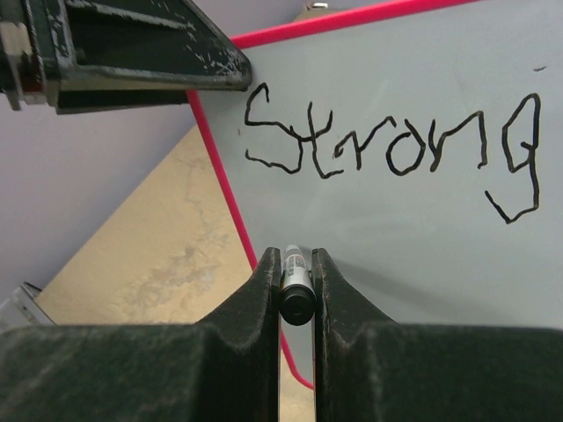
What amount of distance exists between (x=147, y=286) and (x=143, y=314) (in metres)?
0.04

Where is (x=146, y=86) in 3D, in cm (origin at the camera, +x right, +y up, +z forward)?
(-5.3, 4.9, 15.5)

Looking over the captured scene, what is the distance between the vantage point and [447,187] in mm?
184

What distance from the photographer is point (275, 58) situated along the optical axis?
0.588 ft

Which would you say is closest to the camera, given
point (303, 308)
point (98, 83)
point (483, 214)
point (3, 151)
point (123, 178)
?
point (303, 308)

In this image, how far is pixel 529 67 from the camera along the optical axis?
0.14m

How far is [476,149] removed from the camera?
0.17 meters

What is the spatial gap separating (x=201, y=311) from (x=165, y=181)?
0.24 metres

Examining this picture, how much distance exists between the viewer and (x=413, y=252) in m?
0.21

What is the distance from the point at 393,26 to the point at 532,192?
9.8 centimetres

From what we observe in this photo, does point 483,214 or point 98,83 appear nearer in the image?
point 98,83

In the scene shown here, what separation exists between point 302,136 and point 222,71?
51 millimetres

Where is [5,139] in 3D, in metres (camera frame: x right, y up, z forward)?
(-0.343, 0.089, 0.491)

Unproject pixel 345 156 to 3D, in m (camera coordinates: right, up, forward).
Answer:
(0.033, 0.028, 0.194)

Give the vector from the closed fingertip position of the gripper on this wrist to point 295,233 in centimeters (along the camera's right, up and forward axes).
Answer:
(0.3, 1.4, 8.8)

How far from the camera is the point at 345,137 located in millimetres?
189

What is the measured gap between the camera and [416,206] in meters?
0.20

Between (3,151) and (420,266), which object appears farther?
(3,151)

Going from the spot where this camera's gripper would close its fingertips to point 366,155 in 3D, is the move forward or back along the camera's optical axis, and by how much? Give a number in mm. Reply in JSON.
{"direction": "forward", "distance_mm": 42}

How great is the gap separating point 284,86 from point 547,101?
11.3cm

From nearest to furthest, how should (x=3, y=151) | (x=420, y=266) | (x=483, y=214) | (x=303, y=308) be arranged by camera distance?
(x=303, y=308)
(x=483, y=214)
(x=420, y=266)
(x=3, y=151)

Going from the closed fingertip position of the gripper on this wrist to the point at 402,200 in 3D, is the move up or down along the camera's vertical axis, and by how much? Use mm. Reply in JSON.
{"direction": "up", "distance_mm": 34}

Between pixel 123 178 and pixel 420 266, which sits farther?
pixel 123 178

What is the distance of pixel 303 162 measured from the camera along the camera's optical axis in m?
0.20

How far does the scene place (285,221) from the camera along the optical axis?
0.23 m

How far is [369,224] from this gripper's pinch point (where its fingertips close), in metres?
0.08

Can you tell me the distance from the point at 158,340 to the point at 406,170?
6.77 inches
